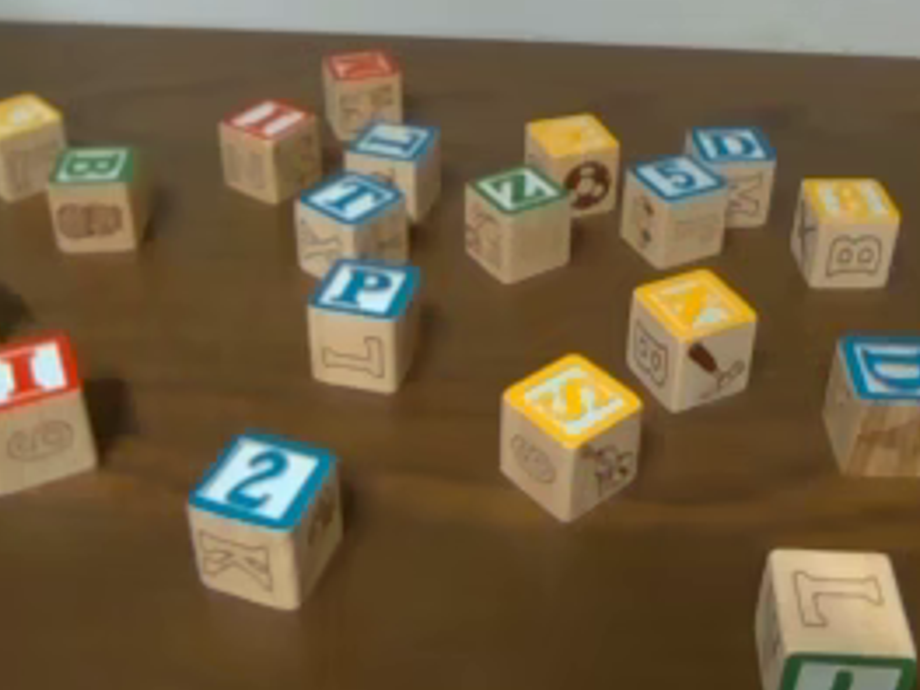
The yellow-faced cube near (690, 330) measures 4.0 cm across.
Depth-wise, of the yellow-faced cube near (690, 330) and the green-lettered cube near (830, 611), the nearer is the green-lettered cube.
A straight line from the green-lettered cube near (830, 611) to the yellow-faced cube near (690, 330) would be 10.6 cm long.
